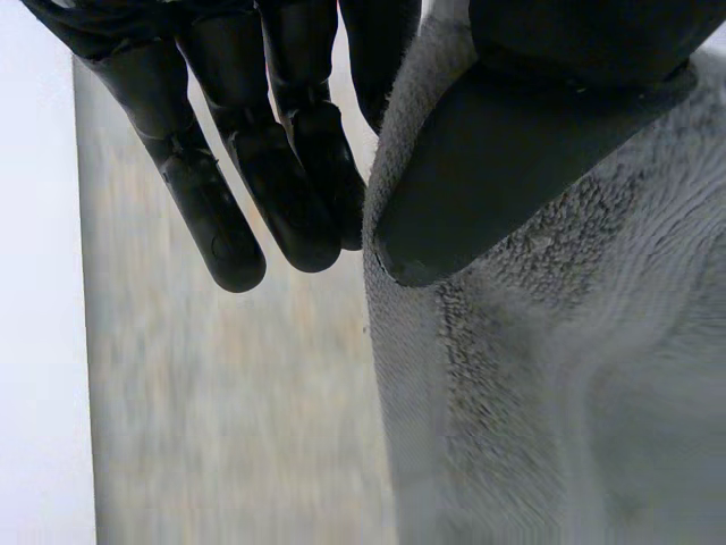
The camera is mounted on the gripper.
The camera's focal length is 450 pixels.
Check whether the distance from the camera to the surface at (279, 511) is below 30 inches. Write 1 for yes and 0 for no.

1

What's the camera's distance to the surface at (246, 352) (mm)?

553 millimetres

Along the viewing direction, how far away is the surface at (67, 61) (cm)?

58.1 centimetres

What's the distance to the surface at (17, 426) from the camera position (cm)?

46.3 centimetres

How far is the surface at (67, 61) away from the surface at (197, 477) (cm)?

55.9 centimetres

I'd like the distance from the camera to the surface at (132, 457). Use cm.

52.7 centimetres

